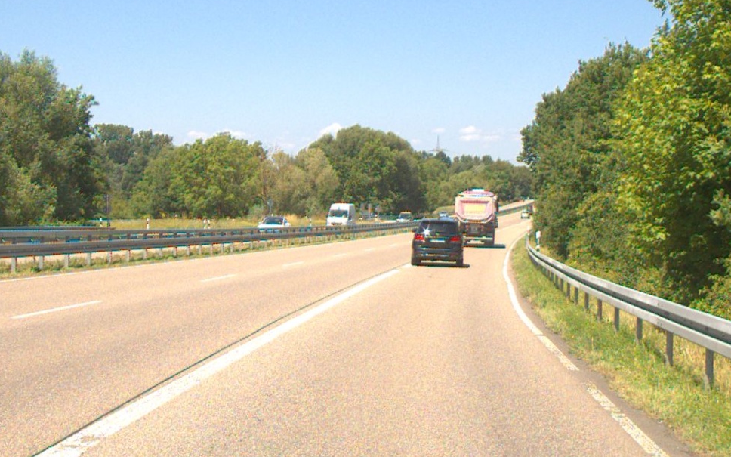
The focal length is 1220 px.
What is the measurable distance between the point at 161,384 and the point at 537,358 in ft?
16.8

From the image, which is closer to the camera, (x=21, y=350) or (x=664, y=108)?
(x=21, y=350)

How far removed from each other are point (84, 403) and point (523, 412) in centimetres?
354

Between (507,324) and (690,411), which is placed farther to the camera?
(507,324)

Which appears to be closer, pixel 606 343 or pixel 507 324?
pixel 606 343

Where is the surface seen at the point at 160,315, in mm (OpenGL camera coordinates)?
(-3047, -1231, -18022)

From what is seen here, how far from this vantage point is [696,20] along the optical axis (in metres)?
18.9

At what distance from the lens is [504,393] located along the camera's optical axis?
1099 centimetres

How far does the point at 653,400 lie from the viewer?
34.5 ft

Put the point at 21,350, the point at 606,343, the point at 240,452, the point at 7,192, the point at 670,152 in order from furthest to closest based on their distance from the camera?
the point at 7,192 > the point at 670,152 > the point at 606,343 > the point at 21,350 > the point at 240,452

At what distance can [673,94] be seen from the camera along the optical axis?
1869 cm

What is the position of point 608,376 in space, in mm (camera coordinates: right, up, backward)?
(2467, -1436, -12572)

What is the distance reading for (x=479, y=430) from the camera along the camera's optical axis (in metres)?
9.02

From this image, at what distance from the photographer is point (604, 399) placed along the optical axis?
10876 mm

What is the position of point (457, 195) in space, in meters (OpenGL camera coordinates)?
(5.86, 2.04, -78.66)

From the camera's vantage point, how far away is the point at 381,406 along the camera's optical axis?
32.8 ft

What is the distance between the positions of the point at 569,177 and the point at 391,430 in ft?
159

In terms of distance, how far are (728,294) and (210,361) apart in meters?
7.88

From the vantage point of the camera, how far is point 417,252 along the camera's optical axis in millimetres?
44332

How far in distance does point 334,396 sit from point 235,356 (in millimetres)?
2791

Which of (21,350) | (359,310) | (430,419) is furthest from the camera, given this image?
(359,310)

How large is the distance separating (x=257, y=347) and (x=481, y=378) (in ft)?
10.2

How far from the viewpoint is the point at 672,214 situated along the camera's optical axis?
19.6 meters
